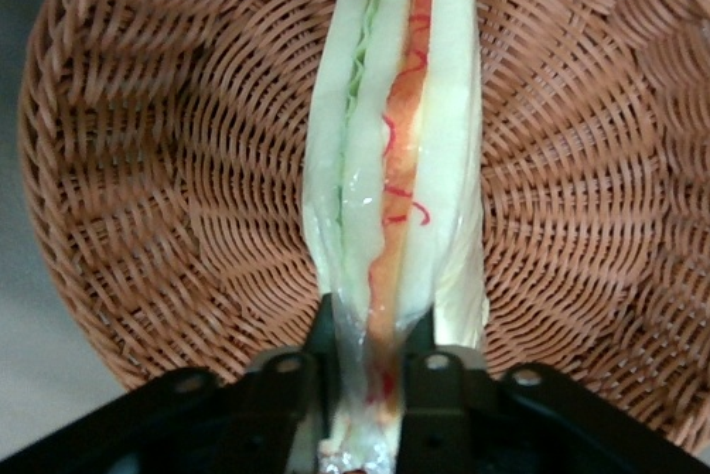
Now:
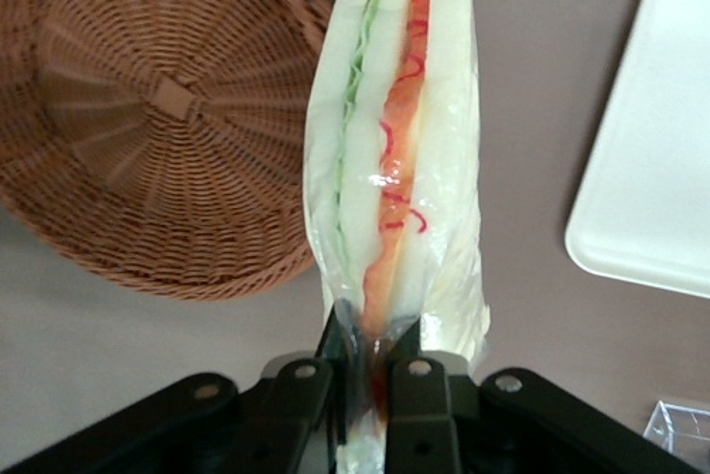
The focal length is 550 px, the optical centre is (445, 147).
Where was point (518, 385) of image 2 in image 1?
on the gripper
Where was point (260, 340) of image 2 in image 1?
out of view
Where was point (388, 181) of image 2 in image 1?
moved
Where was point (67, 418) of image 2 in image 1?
out of view
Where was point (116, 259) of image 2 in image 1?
hidden
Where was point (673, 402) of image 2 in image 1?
out of view
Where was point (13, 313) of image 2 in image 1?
out of view
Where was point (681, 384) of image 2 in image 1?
out of view
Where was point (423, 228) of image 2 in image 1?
moved
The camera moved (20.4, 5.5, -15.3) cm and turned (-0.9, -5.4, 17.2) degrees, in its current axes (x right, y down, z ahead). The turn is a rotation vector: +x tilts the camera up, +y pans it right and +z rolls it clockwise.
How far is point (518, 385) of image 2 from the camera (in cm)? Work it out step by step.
In image 1: it moves with the camera, so can't triangulate
Depth by eye ≈ 10.8 cm
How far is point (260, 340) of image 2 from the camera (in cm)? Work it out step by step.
In image 1: out of view, so can't triangulate
Depth by eye ≈ 49.6 cm
